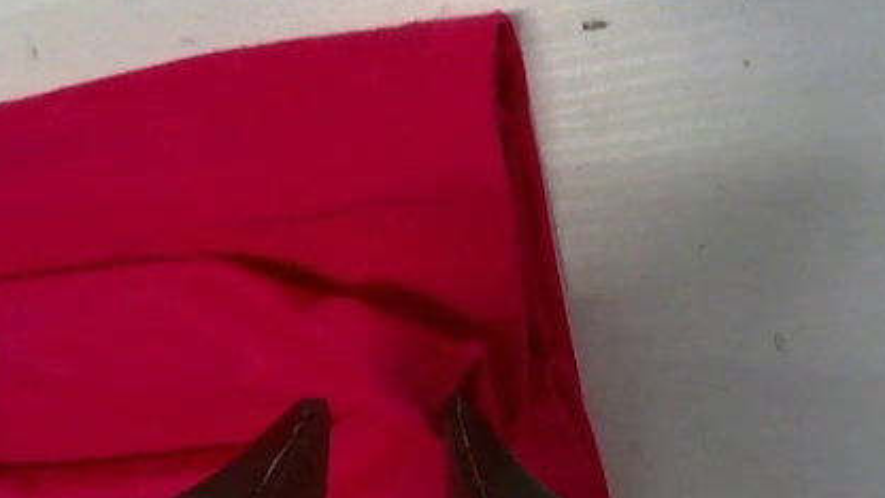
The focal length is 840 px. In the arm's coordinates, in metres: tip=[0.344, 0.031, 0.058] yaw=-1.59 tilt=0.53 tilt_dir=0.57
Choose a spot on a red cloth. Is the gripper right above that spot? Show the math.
Red cloth: pixel (1, 301)
Going straight down, the gripper lands at: (448, 323)
Error right in the image ~ -0.124 m
Error up in the image ~ -0.012 m (measured in the arm's xy plane; from this camera angle, the point appears above the landing spot)
Image right, in the arm's axes = (cos(yaw), sin(yaw)) = (cos(-1.59), sin(-1.59)) = (-0.019, -1.000)
Image up, in the arm's axes = (-sin(yaw), cos(yaw)) = (1.000, -0.019)
Move = error right * image right + error up * image up = -0.124 * (-0.019, -1.000) + (-0.012) * (1.000, -0.019) = (-0.010, 0.124) m
Goal = tip + move = (0.344, 0.031) + (-0.010, 0.124) = (0.334, 0.155) m
Distance to move = sqrt((-0.010)**2 + 0.124**2) = 0.124 m
Lined up (within 0.02 m)? 0.124 >= 0.02, so no
